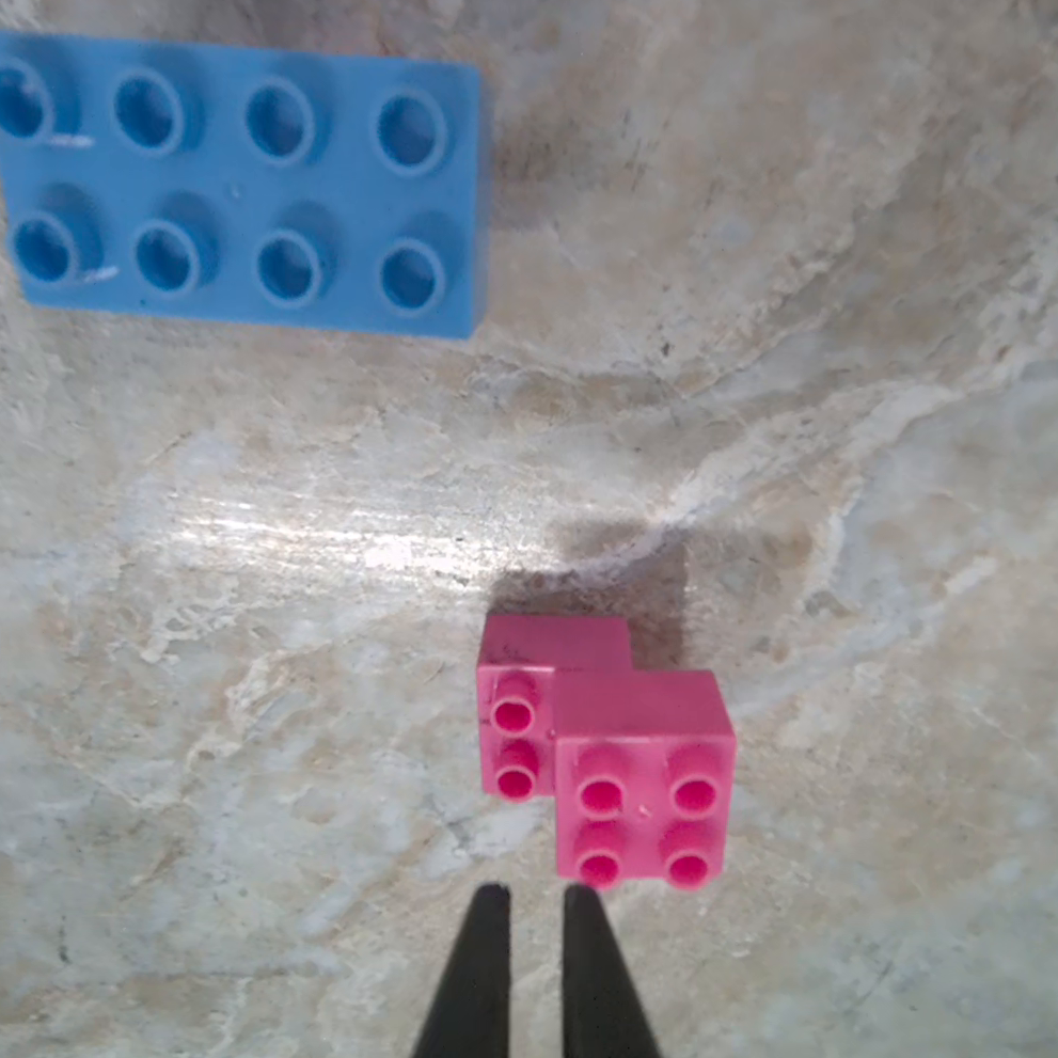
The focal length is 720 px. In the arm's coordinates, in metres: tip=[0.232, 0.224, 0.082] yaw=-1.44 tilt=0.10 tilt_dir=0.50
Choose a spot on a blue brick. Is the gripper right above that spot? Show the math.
Blue brick: at (221, 182)
Going straight down, the gripper lands at: (562, 758)
Error right in the image: about -0.045 m
Error up in the image: about 0.086 m
Image right, in the arm's axes = (cos(yaw), sin(yaw)) = (cos(-1.44), sin(-1.44)) = (0.130, -0.991)
Image up, in the arm's axes = (-sin(yaw), cos(yaw)) = (0.991, 0.130)
Move = error right * image right + error up * image up = -0.045 * (0.130, -0.991) + 0.086 * (0.991, 0.130) = (0.079, 0.056) m
Target = tip + move = (0.232, 0.224) + (0.079, 0.056) = (0.311, 0.280) m
Length of the move = sqrt(0.079^2 + 0.056^2) = 0.097 m
Lined up (within 0.02 m)? 0.097 >= 0.02, so no
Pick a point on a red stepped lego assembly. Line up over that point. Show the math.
Red stepped lego assembly: at (612, 738)
Going straight down, the gripper lands at: (562, 758)
Error right in the image: about 0.009 m
Error up in the image: about 0.004 m
Image right, in the arm's axes = (cos(yaw), sin(yaw)) = (cos(-1.44), sin(-1.44)) = (0.130, -0.991)
Image up, in the arm's axes = (-sin(yaw), cos(yaw)) = (0.991, 0.130)
Move = error right * image right + error up * image up = 0.009 * (0.130, -0.991) + 0.004 * (0.991, 0.130) = (0.005, -0.008) m
Target = tip + move = (0.232, 0.224) + (0.005, -0.008) = (0.237, 0.216) m
Length of the move = sqrt(0.005^2 + (-0.008)^2) = 0.009 m
Already lined up (within 0.02 m)? 0.009 < 0.02, so yes
